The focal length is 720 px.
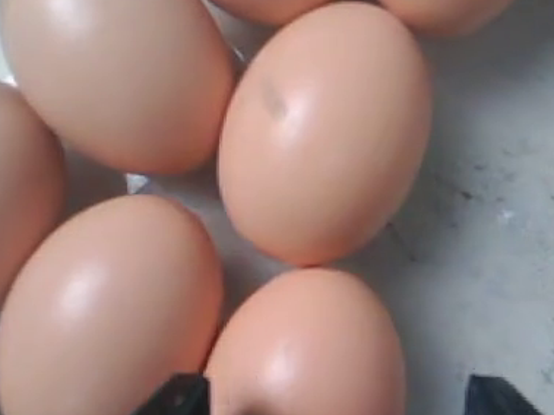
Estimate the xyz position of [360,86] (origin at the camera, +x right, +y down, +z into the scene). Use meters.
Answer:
(0.016, -0.023, 0.135)

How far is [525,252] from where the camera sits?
6.89 inches

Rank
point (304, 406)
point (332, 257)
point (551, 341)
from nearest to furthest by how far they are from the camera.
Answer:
1. point (304, 406)
2. point (332, 257)
3. point (551, 341)

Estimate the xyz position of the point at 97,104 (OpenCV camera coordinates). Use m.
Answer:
(-0.034, -0.020, 0.144)

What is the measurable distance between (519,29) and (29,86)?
116 millimetres

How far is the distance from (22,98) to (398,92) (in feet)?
0.255

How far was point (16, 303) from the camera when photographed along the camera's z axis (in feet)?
0.458

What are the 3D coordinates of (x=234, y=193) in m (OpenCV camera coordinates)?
(-0.008, -0.003, 0.140)

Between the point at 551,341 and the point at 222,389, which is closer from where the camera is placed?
the point at 222,389

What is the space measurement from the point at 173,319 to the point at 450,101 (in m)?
0.089

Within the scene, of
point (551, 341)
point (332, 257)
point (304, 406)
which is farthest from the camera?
point (551, 341)

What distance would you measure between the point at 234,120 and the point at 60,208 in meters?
0.049

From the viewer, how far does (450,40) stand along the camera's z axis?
18.1 centimetres

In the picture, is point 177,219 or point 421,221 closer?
point 177,219

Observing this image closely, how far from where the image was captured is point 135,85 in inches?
5.64

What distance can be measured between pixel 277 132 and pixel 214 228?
0.052m

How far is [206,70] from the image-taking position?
0.149 meters

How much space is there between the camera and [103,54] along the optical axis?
14.1 centimetres

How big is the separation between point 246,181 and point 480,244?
70 millimetres

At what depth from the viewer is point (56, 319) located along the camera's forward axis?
0.135 m

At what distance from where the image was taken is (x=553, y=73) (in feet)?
0.583

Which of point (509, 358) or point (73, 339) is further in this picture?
point (509, 358)

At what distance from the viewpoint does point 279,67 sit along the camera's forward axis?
137 mm
